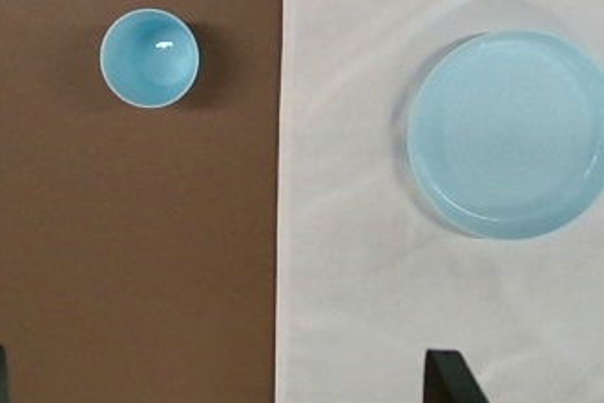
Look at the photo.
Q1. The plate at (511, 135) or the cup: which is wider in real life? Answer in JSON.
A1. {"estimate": "plate"}

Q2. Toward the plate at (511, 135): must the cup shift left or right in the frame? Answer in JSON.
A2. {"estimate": "right"}

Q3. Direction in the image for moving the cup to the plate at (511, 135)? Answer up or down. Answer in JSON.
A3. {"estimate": "down"}

